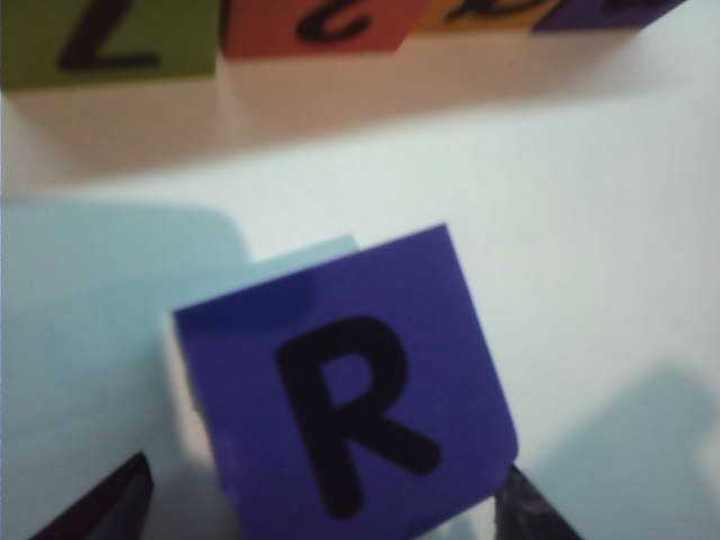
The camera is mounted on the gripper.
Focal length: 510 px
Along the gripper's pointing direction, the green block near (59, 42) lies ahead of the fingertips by 0.05 m.
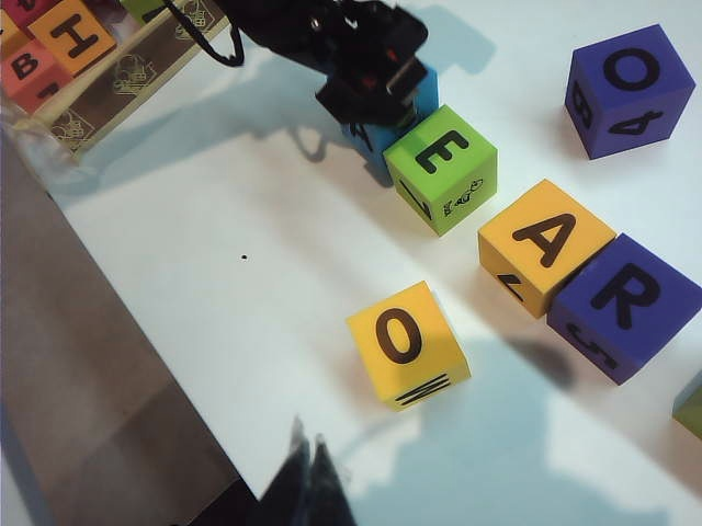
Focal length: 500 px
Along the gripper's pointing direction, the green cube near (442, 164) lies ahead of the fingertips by 0.23 m.
